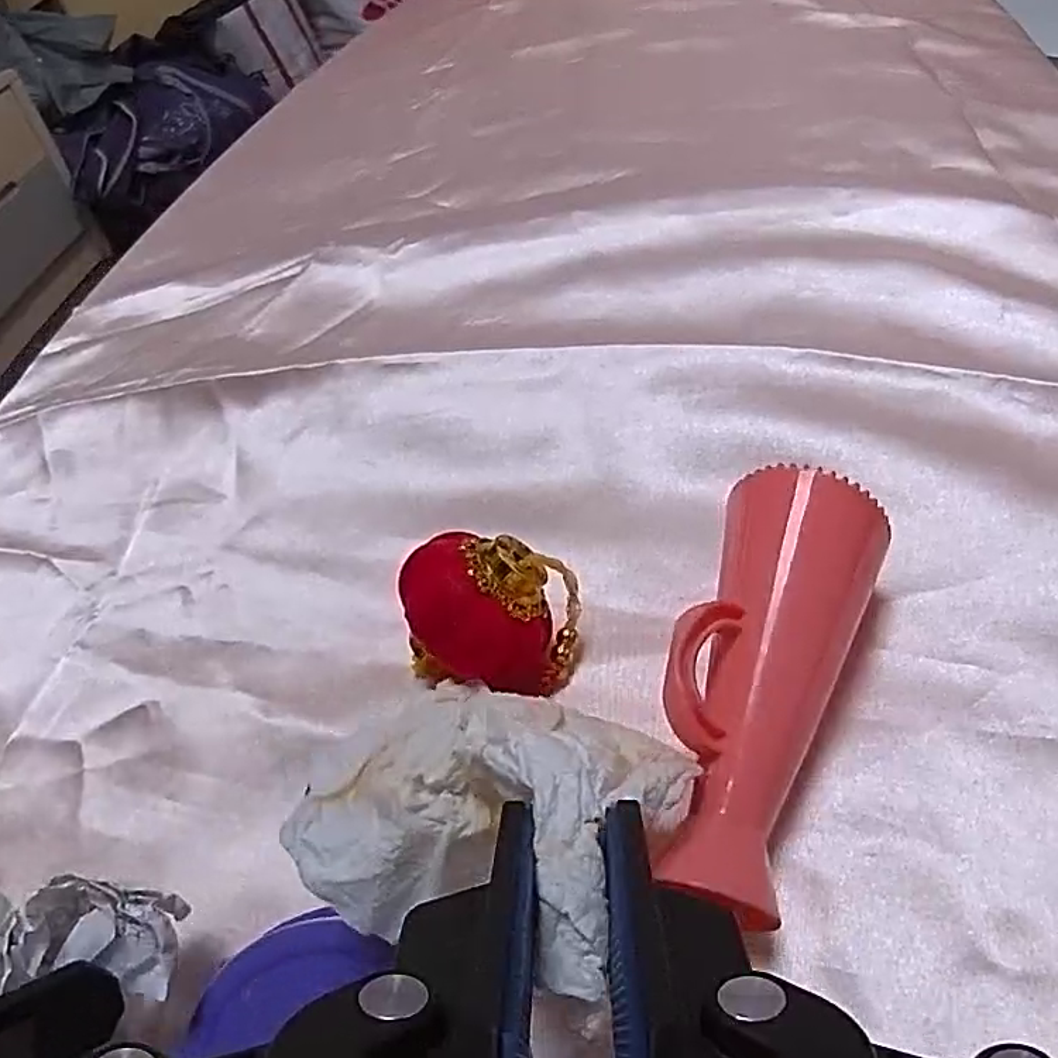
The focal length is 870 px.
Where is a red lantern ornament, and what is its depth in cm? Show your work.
Location: (484, 611)
Edges: (401, 605), (578, 622)
Span in the image = sqrt((578 - 401)^2 + (622 - 605)^2) = 178 px
Physical span: about 4.0 cm
Distance from the camera = focal length * physical span / span in the image = 870 * 4.0 / 178 = 19.6 cm
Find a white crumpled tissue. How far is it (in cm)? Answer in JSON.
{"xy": [461, 806], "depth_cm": 13.1}
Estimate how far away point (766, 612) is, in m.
0.161
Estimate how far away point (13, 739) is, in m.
0.225
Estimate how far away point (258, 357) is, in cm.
30.7
